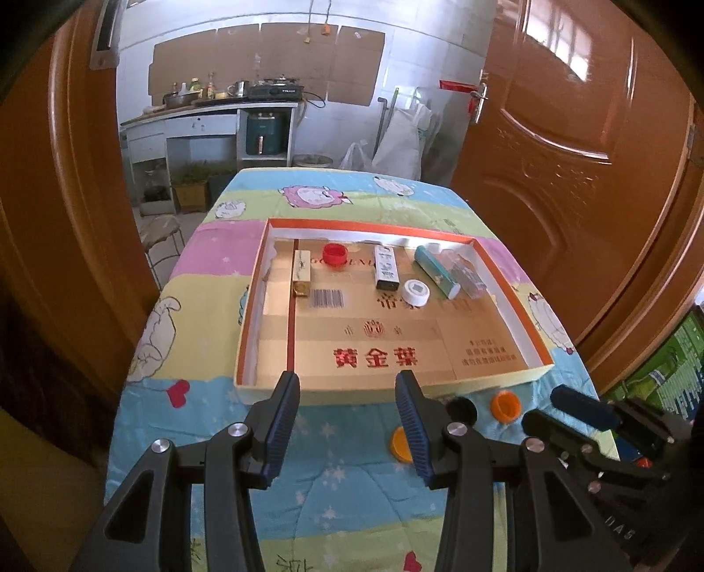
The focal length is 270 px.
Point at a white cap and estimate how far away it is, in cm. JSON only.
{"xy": [415, 292], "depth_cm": 28.4}
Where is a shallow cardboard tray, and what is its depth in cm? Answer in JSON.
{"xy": [469, 323], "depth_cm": 28.6}
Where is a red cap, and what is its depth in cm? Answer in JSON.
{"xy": [334, 254], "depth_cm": 33.3}
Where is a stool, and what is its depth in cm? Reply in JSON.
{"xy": [161, 232], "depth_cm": 95.3}
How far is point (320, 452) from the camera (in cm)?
17.5
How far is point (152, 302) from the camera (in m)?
0.234
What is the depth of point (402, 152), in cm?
128.2
